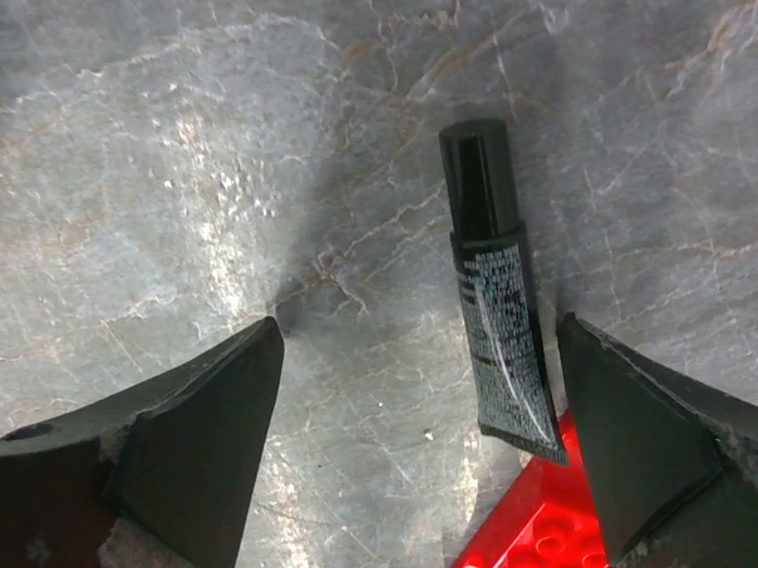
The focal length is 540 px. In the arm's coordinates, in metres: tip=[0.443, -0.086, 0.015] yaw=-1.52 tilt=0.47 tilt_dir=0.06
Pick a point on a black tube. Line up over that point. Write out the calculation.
Black tube: pixel (497, 330)
Spot straight below the gripper: (419, 321)
Offset right in the image ≈ 0.019 m
Offset up in the image ≈ 0.008 m
Image right, in the arm's axes = (cos(yaw), sin(yaw)) = (cos(-1.52), sin(-1.52)) = (0.051, -0.999)
Image up, in the arm's axes = (-sin(yaw), cos(yaw)) = (0.999, 0.051)
Move = offset right · image right + offset up · image up = 0.019 · (0.051, -0.999) + 0.008 · (0.999, 0.051) = (0.009, -0.019) m
Goal = tip + move = (0.443, -0.086) + (0.009, -0.019) = (0.452, -0.105) m
Length of the move = √(0.009² + (-0.019)²) = 0.021 m
Already lined up (within 0.02 m)? 0.021 ≥ 0.02, so no
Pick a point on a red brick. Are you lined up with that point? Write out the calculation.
Red brick: pixel (530, 518)
Spot straight below the gripper: (419, 321)
Offset right in the image ≈ 0.033 m
Offset up in the image ≈ -0.058 m
Image right, in the arm's axes = (cos(yaw), sin(yaw)) = (cos(-1.52), sin(-1.52)) = (0.051, -0.999)
Image up, in the arm's axes = (-sin(yaw), cos(yaw)) = (0.999, 0.051)
Move = offset right · image right + offset up · image up = 0.033 · (0.051, -0.999) + (-0.058) · (0.999, 0.051) = (-0.056, -0.036) m
Goal = tip + move = (0.443, -0.086) + (-0.056, -0.036) = (0.387, -0.122) m
Length of the move = √((-0.056)² + (-0.036)²) = 0.067 m
Lined up (within 0.02 m)? 0.067 ≥ 0.02, so no
